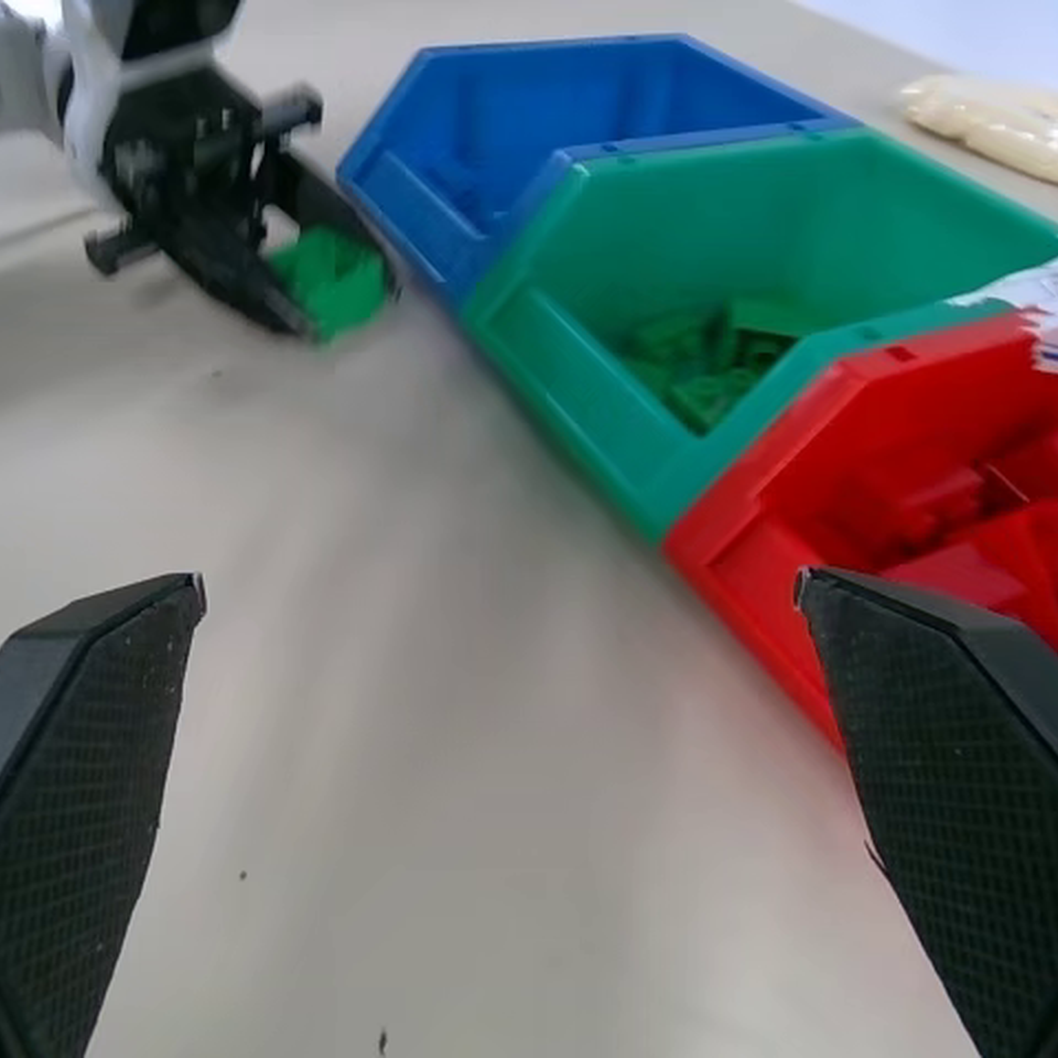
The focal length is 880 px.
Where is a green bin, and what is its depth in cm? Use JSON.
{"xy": [836, 230], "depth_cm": 34.2}
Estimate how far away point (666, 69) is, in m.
0.402
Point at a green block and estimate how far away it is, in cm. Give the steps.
Position in the image: (331, 274)
Endpoints: (306, 232), (366, 320)
Size in pixels = √((366 − 306)² + (320 − 232)²) = 107 px
True size ≈ 3.9 cm
Depth = focal length × true size ÷ size in pixels = 880 × 3.9 ÷ 107 = 32.1 cm
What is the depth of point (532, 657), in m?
0.239
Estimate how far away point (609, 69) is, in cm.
39.1
